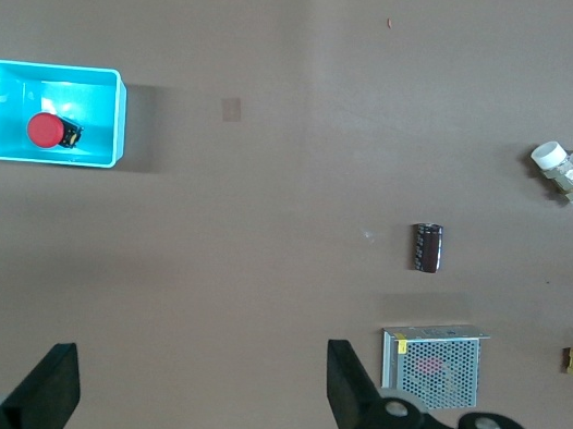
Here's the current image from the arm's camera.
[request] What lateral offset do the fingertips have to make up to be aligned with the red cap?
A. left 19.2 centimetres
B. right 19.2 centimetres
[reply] A.
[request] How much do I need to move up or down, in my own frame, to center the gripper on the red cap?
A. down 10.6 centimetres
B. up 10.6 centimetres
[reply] B.
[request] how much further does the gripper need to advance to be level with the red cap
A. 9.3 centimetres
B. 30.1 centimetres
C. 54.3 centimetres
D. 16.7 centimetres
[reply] B.
